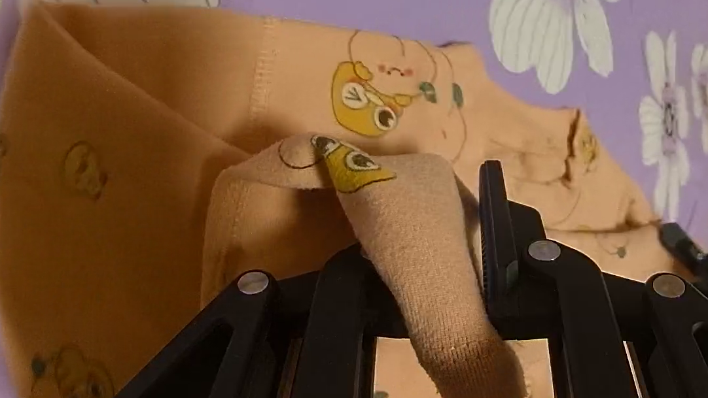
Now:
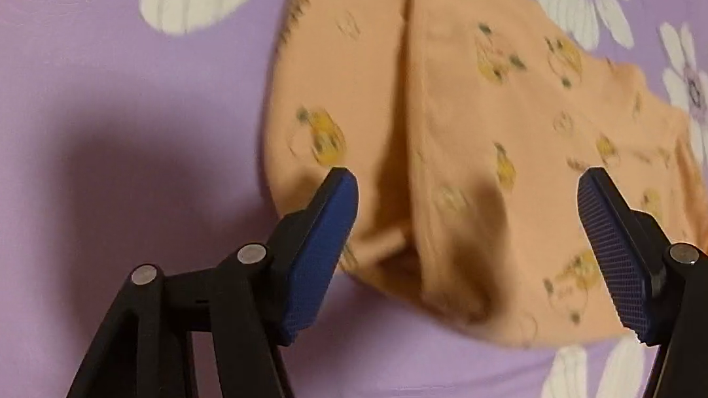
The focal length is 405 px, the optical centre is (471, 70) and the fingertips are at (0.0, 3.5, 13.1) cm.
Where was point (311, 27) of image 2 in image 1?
[9, 193]
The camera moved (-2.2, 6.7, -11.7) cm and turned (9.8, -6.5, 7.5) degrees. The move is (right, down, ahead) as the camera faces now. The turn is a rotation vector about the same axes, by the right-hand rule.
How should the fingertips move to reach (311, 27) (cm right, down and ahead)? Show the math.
In image 1: (9, 193)
Lens distortion: too large to triangulate
Depth by eye ~ 16.3 cm
Right of the camera ~ -6.9 cm
Down from the camera ~ -1.8 cm
From the fingertips = (right, down, depth) - fingertips = (-6.9, -1.8, 16.3) - (0.0, 3.5, 13.1) = (-6.9, -5.3, 3.2) cm
Between the fingers? no
